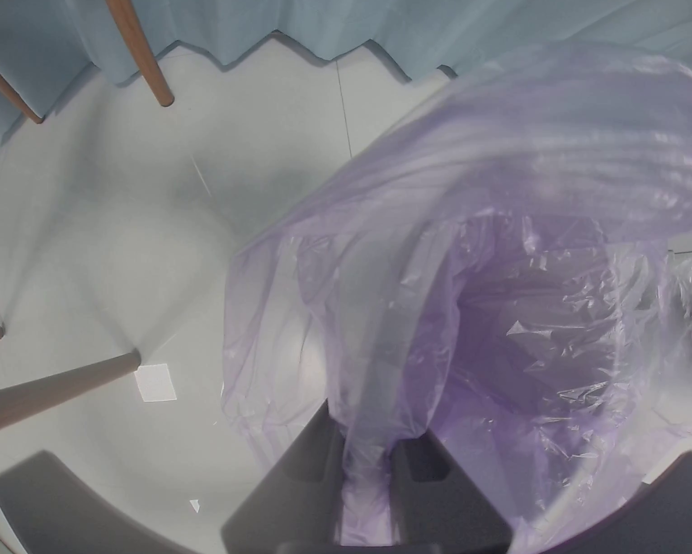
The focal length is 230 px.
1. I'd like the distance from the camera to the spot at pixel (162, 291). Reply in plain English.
From the lens, the spot at pixel (162, 291) is about 0.280 m away.
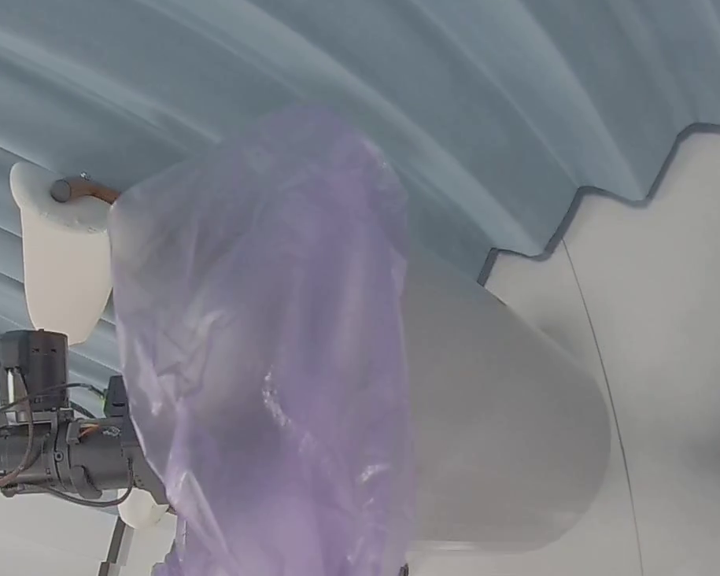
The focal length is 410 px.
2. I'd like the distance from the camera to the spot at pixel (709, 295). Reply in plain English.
From the lens, the spot at pixel (709, 295) is about 0.436 m away.
